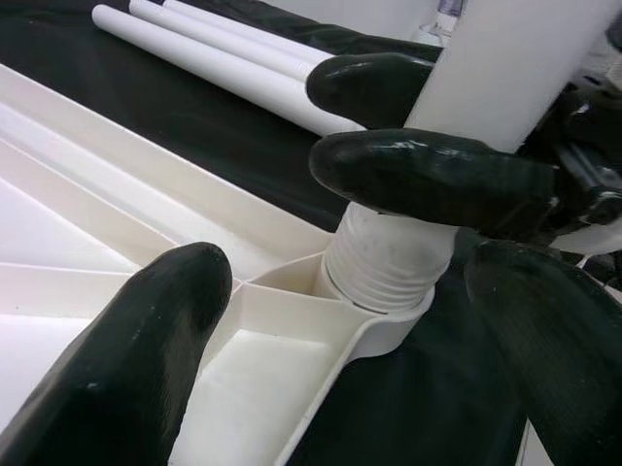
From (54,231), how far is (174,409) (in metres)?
0.184

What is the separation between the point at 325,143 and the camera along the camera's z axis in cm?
12.4

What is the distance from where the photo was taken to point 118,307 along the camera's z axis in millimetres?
62

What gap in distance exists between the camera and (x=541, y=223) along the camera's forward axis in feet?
0.421

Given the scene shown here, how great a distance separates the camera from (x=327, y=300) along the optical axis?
17.6cm

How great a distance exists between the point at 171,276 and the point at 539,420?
7.3 cm

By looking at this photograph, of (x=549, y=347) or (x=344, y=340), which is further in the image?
(x=344, y=340)

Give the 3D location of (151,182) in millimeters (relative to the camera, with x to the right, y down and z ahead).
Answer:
(-104, -30, 251)

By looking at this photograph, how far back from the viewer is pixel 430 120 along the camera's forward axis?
0.449 ft

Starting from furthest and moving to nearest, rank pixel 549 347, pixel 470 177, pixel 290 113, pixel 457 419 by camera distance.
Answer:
pixel 290 113
pixel 457 419
pixel 470 177
pixel 549 347

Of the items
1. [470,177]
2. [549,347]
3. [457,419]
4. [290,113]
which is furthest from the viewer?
[290,113]

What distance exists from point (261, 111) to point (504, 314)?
11.99 inches

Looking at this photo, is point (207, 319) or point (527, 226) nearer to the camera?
point (207, 319)

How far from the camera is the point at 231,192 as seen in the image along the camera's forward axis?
22.8 cm

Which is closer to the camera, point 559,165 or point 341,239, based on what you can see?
point 559,165

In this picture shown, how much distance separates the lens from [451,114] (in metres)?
0.131

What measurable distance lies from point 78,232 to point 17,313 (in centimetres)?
5.6

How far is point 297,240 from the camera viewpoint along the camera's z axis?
21.6 centimetres

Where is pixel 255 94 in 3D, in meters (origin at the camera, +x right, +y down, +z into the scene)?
(-0.052, -0.117, 0.344)

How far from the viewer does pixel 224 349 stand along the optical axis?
0.175 meters

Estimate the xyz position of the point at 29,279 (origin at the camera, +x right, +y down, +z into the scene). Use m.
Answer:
(-0.117, 0.021, 0.162)

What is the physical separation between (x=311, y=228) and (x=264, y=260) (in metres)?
0.034

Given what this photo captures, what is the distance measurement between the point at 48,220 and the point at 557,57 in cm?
24.1
